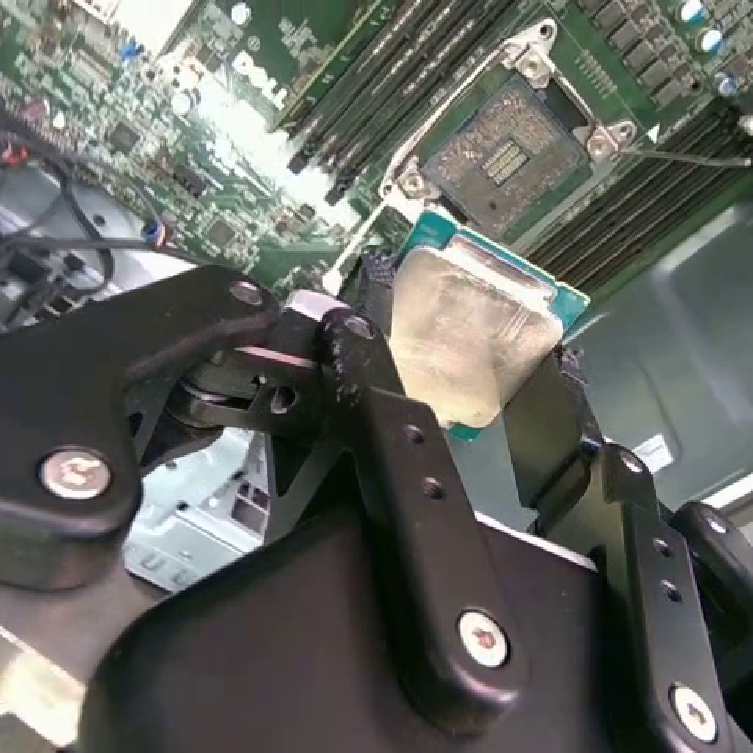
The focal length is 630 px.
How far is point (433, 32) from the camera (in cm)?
25.2
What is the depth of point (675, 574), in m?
0.089
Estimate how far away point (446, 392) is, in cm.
15.6
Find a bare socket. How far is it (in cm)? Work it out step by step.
Location: (505, 151)
Edges: (462, 209), (555, 116)
Size in the image = √((555 - 462)² + (209 - 116)²) = 132 px
Physical size ≈ 5.7 cm
Depth = focal length × physical size / size in the image = 630 × 5.7 / 132 = 27.2 cm
